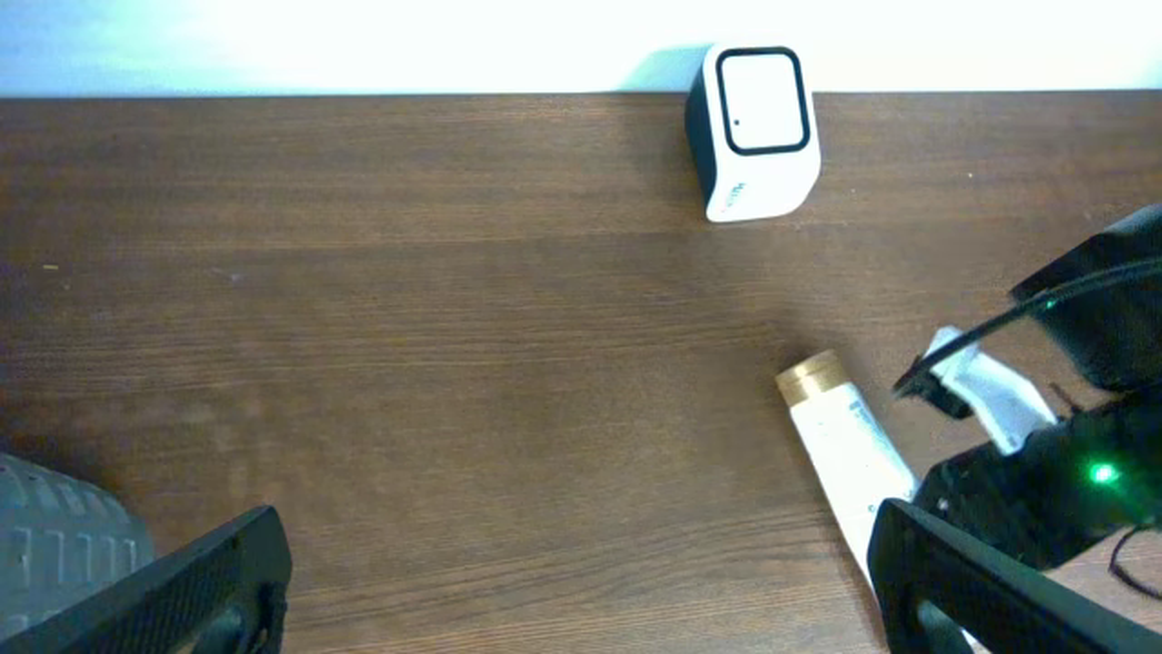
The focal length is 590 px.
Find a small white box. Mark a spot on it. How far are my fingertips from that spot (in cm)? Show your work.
Where the fingertips would meet: at (578, 537), depth ≈ 9.5 cm
Small white box: at (752, 133), depth ≈ 45.8 cm
Ahead = object depth - fingertip depth = 45.8 - 9.5 = 36.3 cm
Right of the fingertips ≈ 13.2 cm
Down from the fingertips ≈ -18.5 cm
Distance = √(ahead² + right² + down²) = √(36.3² + 13.2² + (-18.5)²) = 42.8 cm
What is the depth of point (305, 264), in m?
0.45
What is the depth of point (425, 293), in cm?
45.3
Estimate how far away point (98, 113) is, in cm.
47.0
